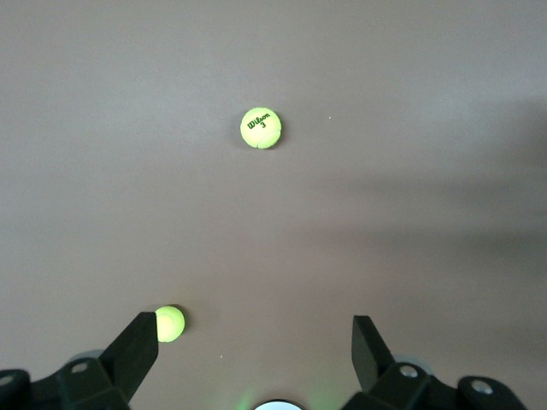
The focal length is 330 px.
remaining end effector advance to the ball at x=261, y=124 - 39.0 cm
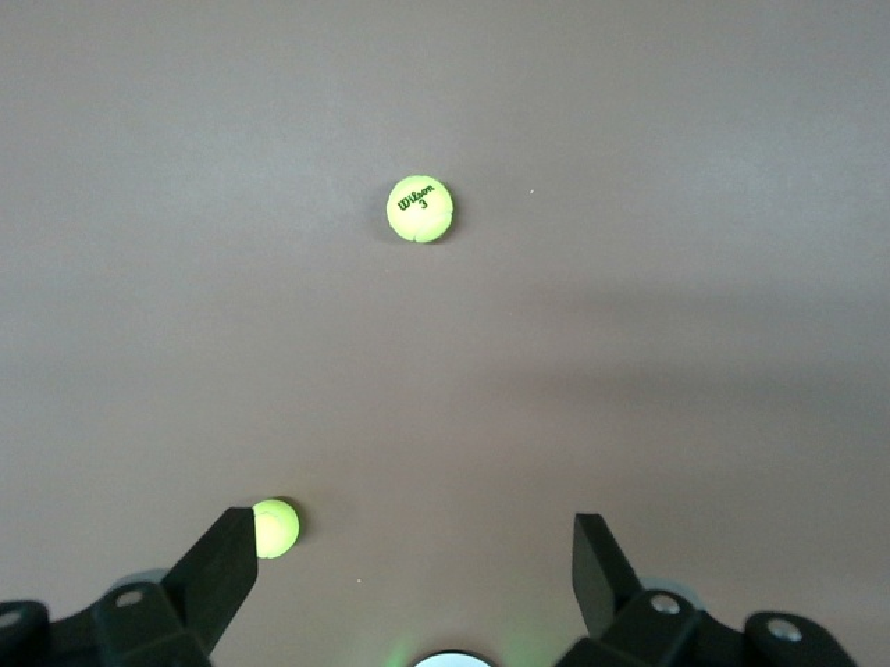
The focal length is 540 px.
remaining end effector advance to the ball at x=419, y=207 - 39.1 cm
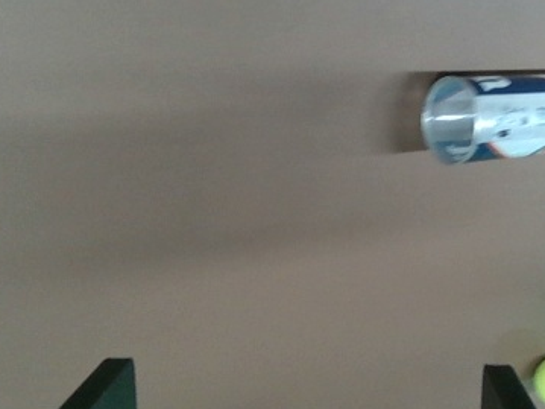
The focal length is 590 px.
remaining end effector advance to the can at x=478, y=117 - 32.0 cm
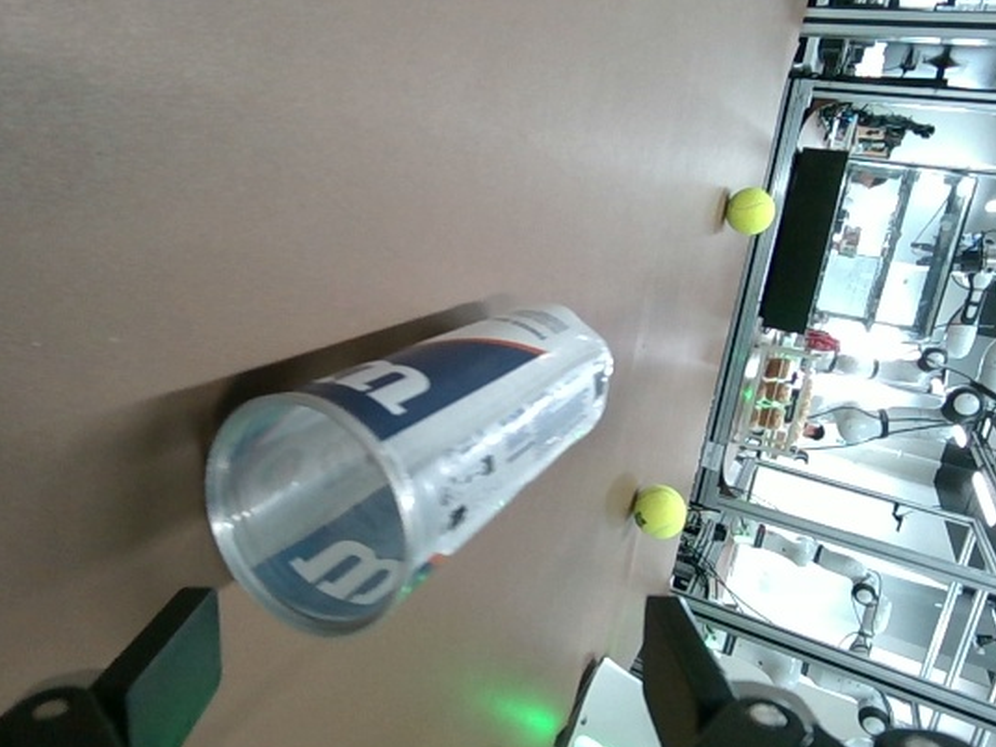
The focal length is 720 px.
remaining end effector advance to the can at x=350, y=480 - 6.4 cm
